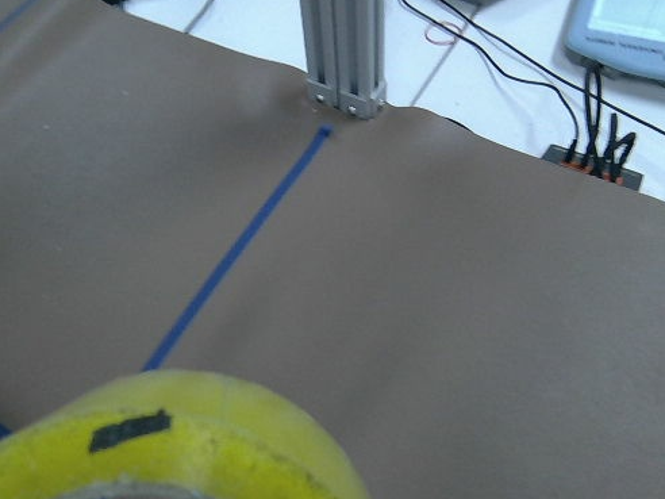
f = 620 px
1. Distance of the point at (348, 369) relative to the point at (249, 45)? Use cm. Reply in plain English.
About 49.0 centimeters, straight-line.
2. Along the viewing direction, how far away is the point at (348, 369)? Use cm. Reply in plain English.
It's roughly 42.8 centimeters from the lens.
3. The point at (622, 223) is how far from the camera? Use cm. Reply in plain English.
Roughly 48.4 centimeters.
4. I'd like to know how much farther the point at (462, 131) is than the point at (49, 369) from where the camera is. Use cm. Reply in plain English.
That's about 10.4 centimeters.
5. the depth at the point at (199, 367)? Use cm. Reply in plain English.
Roughly 43.2 centimeters from the viewpoint.
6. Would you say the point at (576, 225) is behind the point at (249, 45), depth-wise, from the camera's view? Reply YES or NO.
NO
